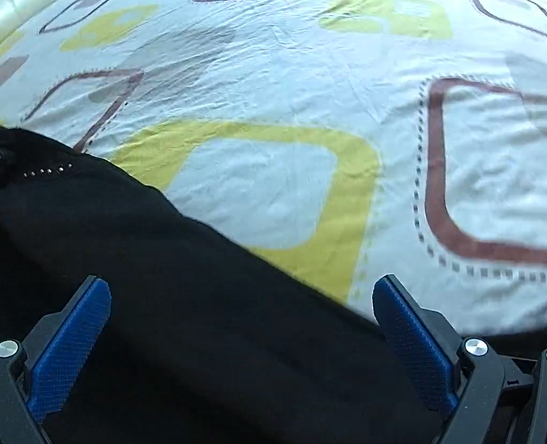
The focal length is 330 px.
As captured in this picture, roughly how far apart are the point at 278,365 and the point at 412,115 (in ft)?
0.84

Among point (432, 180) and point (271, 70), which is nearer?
point (432, 180)

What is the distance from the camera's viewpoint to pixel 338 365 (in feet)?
0.56

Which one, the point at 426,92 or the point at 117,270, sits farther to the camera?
the point at 426,92

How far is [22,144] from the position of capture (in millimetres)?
299

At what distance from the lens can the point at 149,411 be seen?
172mm

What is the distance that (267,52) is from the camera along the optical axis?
14.98 inches

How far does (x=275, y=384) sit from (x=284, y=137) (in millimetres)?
210

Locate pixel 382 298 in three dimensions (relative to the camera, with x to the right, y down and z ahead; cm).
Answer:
(3.9, 2.8, 11.1)

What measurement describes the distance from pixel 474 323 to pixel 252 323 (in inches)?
5.87

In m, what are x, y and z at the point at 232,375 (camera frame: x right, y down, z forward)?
(-0.020, 0.082, 0.161)

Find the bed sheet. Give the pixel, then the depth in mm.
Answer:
(347,70), 340 mm

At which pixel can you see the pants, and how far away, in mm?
[186,257], 211 mm

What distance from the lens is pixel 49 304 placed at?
0.664 feet

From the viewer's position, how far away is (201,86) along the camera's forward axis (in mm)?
355

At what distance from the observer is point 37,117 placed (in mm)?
386

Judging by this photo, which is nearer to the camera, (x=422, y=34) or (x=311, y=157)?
(x=311, y=157)

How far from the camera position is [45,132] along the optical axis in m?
0.36

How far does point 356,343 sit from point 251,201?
135 millimetres
